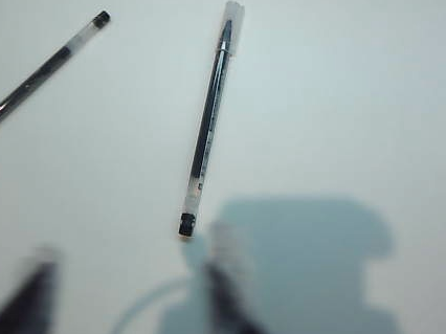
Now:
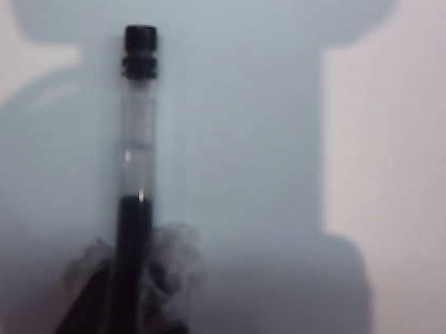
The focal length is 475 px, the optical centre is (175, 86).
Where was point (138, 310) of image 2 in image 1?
on the gripper
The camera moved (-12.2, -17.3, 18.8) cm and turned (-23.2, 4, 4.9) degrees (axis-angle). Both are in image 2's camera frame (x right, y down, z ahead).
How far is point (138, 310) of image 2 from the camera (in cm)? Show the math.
Match in image 1: it moves with the camera, so can't triangulate
Estimated depth ≈ 8.1 cm
